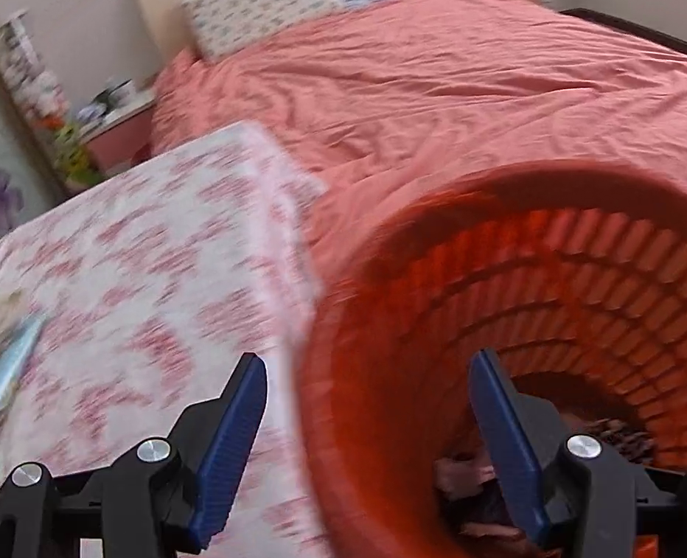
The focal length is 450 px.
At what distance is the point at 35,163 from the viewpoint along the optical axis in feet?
6.448

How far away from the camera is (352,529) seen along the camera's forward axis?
0.528 ft

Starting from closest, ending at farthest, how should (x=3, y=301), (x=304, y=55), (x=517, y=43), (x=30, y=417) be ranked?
(x=30, y=417) < (x=3, y=301) < (x=517, y=43) < (x=304, y=55)

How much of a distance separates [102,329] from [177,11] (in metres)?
2.059

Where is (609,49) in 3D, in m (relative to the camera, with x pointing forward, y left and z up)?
(0.931, -0.696, 0.594)

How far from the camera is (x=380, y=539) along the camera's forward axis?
0.511 ft

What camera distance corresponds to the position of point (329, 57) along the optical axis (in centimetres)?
140.1

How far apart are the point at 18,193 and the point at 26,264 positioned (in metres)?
1.892

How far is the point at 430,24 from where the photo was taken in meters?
1.395

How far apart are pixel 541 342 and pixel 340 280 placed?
216 millimetres

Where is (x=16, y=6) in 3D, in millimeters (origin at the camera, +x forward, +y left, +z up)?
(1515, 1671, 1305)

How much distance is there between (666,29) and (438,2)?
1474 millimetres

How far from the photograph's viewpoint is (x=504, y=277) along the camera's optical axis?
327mm

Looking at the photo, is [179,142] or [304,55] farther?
[304,55]

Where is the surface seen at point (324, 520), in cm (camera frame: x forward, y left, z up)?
(16.8, 0.9, -9.9)

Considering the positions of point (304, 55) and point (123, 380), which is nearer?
point (123, 380)

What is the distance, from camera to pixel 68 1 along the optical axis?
1.621m

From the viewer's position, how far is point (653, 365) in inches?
11.76

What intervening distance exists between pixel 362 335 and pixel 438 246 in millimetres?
84

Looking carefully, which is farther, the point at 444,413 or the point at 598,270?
the point at 444,413

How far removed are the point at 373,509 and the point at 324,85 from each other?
122.6 cm

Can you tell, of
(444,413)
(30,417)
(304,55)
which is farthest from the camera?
(304,55)

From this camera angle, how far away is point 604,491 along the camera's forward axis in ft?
0.200
